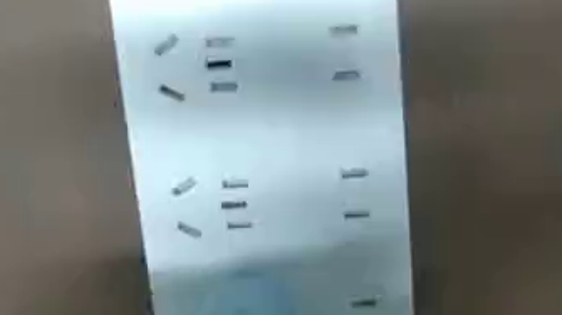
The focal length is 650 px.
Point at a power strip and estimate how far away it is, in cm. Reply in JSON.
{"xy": [244, 17], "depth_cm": 18.3}
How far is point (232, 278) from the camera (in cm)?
19.8
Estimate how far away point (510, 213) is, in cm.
21.7
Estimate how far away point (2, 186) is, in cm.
21.3
